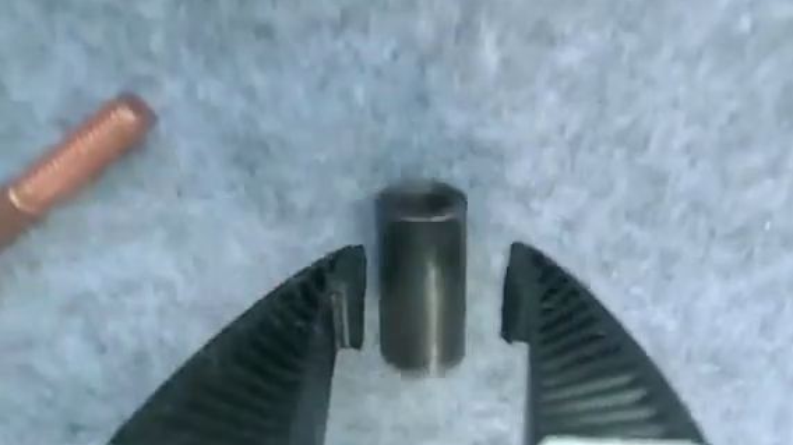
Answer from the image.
Input: I'm curious how wide the black sleeve at [422, 225] is.
Output: 0.016 meters.
Input: how long the black sleeve at [422, 225] is?
Output: 0.036 meters.
Input: From the camera, how far is the black sleeve at [422, 225]?
Output: 0.108 meters.
